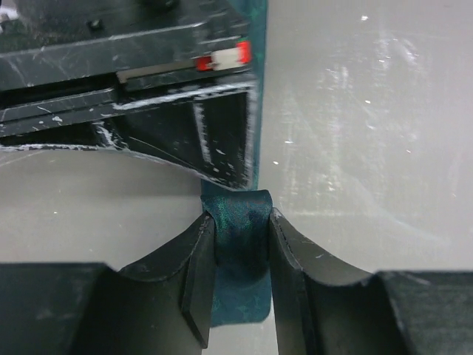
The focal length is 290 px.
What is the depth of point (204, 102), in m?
0.121
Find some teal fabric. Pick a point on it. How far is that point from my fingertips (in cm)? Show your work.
Where the fingertips would meet: pixel (242, 215), depth ≈ 14.9 cm
Teal fabric: pixel (240, 214), depth ≈ 13.7 cm
Forward = object depth - fingertip depth = 13.7 - 14.9 = -1.2 cm
Right of the fingertips ≈ -0.1 cm
Down from the fingertips ≈ -0.2 cm
Straight-line distance = sqrt(forward^2 + right^2 + down^2) = sqrt((-1.2)^2 + (-0.1)^2 + (-0.2)^2) = 1.2 cm
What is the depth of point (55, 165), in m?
0.204
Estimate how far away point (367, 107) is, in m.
0.191
